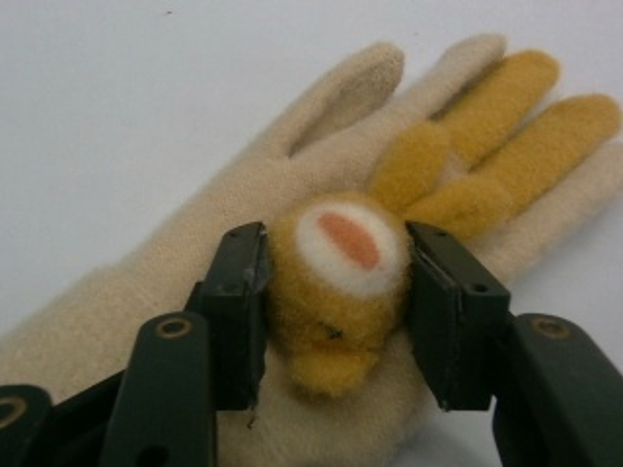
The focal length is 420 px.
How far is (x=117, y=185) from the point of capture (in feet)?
0.441

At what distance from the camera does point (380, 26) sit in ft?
0.592

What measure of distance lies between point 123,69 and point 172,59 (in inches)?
0.75

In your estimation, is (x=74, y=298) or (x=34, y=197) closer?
(x=74, y=298)

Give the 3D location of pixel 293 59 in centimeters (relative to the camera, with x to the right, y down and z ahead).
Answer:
(-0.7, -6.9, 16.8)

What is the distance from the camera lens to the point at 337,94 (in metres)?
0.111

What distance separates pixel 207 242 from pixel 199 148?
0.212 ft

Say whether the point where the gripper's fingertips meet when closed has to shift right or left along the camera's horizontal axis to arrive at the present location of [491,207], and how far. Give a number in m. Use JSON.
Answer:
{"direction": "right", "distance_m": 0.034}

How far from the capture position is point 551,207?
123mm

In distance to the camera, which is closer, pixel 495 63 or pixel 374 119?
pixel 374 119

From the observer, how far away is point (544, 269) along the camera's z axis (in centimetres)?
12.8

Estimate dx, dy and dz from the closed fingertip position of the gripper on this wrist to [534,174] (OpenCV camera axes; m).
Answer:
(0.060, -0.024, 0.013)

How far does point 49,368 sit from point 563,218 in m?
0.132

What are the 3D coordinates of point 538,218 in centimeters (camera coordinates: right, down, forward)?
(5.7, -0.4, 10.8)

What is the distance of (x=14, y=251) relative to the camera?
0.122 metres

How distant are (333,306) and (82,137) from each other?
11.6cm

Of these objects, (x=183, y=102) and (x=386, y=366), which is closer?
(x=386, y=366)

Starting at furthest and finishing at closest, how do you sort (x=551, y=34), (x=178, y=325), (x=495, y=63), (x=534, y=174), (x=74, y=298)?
(x=551, y=34), (x=495, y=63), (x=534, y=174), (x=74, y=298), (x=178, y=325)

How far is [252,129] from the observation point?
14.9 cm

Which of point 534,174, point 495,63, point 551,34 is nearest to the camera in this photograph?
point 534,174

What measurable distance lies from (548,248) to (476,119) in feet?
0.144

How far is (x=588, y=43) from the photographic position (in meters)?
0.182

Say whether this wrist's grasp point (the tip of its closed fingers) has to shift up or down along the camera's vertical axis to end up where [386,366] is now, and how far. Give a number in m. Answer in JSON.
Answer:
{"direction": "down", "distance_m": 0.020}

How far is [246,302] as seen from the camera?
6.9 cm

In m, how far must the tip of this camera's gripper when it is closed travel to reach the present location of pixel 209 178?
0.052

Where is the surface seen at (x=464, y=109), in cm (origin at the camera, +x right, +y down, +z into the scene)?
(4.8, -3.9, 13.4)
